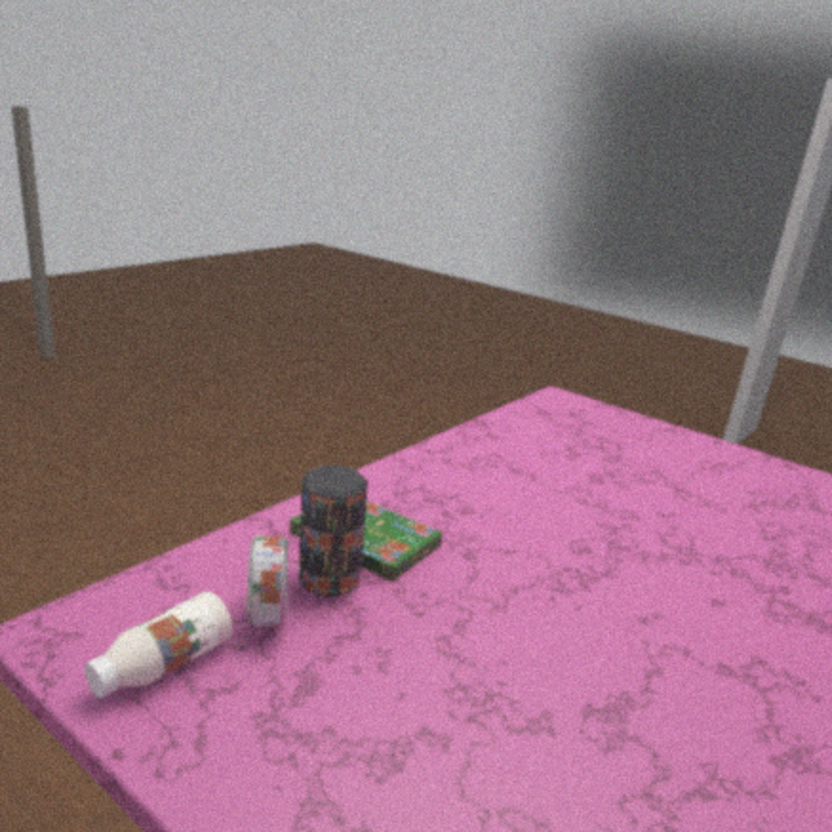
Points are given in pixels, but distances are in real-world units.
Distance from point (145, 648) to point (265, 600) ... 113 mm
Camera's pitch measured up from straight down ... 68 degrees
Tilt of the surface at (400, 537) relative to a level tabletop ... 0 degrees
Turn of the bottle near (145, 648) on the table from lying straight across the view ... 52 degrees
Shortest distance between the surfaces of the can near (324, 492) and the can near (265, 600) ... 17 mm
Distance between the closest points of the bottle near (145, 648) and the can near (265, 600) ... 17 mm
